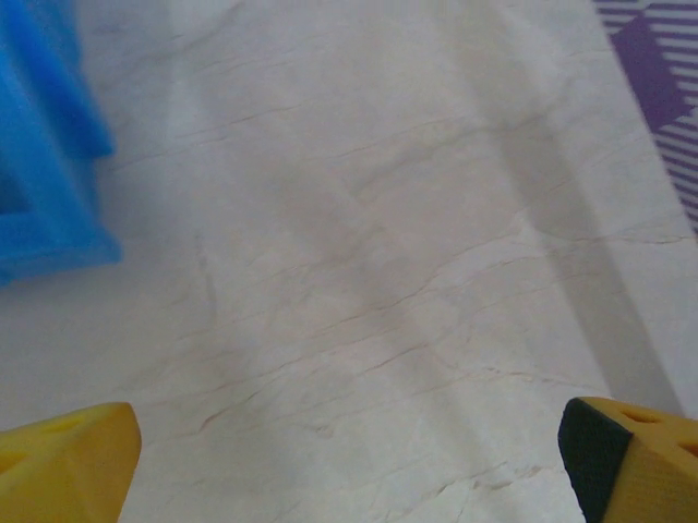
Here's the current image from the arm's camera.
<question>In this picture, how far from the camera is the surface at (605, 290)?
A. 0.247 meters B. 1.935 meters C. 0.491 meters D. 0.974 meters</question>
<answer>A.</answer>
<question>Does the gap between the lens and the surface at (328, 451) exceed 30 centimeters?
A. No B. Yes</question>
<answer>A.</answer>
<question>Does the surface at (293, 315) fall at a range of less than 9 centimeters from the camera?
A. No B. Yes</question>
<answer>A.</answer>
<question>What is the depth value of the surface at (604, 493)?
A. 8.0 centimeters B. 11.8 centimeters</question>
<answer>A.</answer>
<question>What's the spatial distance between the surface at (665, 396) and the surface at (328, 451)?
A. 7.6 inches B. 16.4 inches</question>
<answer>A.</answer>
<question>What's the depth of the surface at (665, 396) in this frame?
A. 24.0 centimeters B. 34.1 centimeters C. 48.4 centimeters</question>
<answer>A.</answer>
